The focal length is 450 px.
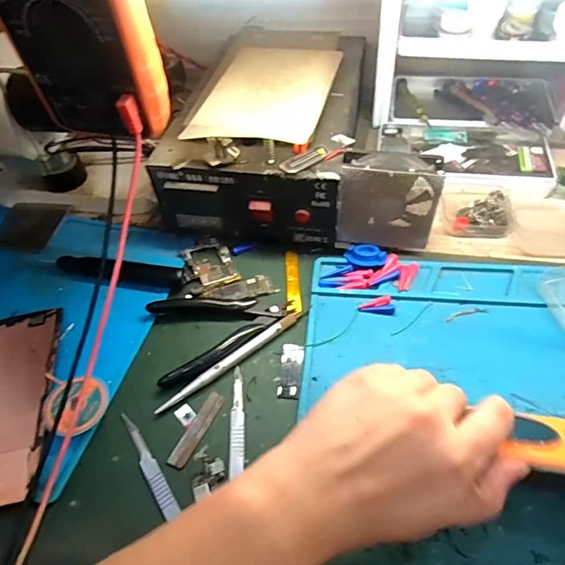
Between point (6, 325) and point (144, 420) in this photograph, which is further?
point (6, 325)

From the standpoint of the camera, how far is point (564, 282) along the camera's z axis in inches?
14.39

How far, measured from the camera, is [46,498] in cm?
28.8

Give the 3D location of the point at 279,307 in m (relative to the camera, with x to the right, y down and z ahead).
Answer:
(-0.002, 0.021, 0.378)

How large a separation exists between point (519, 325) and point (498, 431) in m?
0.146

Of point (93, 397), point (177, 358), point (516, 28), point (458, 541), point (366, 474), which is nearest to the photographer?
point (366, 474)

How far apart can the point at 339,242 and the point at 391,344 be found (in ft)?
0.357

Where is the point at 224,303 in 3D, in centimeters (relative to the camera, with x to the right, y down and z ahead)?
(-4.9, 1.8, 38.4)

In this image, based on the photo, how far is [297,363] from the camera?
346mm

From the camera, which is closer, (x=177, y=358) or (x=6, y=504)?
(x=6, y=504)

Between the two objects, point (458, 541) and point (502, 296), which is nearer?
point (458, 541)

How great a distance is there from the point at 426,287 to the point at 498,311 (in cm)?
5.7

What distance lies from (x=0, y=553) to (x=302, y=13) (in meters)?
0.620

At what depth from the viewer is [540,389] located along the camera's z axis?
1.044ft

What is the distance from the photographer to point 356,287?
0.384m

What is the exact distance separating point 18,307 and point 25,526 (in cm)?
19.0

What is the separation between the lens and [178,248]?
436 mm

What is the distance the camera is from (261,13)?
0.570 meters

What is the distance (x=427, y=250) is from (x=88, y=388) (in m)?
0.307

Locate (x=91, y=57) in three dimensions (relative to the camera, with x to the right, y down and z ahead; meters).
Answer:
(-0.117, -0.138, 0.278)

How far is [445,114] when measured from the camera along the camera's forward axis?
0.537m

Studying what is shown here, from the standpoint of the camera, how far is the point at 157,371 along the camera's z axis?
353 millimetres

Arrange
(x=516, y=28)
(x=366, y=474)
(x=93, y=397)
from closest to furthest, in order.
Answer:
(x=366, y=474)
(x=93, y=397)
(x=516, y=28)
